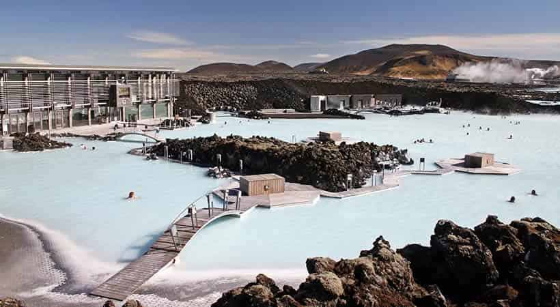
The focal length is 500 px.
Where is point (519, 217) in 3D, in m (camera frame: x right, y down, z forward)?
(6.86, 1.83, 14.25)

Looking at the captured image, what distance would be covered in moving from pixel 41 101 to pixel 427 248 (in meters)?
26.5

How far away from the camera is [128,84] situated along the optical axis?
119 ft

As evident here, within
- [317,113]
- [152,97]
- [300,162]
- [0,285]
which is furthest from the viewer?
[317,113]

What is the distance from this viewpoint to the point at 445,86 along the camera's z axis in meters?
78.5

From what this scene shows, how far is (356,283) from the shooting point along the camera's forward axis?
24.2ft

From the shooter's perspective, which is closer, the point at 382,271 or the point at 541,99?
the point at 382,271

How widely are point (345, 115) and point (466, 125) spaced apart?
10.5m

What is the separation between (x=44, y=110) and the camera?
97.8ft

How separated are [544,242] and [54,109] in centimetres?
2874

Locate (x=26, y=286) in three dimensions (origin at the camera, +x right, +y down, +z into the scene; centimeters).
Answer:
(-475, 250, 930)

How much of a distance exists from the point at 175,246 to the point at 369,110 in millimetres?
42814

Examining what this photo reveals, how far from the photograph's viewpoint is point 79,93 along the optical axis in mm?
31984

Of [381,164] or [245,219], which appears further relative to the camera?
[381,164]

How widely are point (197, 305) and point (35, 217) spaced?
24.4 ft

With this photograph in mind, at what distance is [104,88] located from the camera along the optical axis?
112 ft

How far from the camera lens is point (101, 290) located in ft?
29.5

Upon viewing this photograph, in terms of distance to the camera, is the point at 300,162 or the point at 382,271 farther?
the point at 300,162

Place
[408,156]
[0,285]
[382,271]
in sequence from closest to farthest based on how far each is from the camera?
1. [382,271]
2. [0,285]
3. [408,156]

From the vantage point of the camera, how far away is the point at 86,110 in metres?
33.3

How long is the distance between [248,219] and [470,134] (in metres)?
23.9

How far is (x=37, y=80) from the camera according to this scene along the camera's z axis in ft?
96.3

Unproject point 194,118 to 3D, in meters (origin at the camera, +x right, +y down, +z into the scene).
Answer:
(-6.83, -2.83, 39.94)
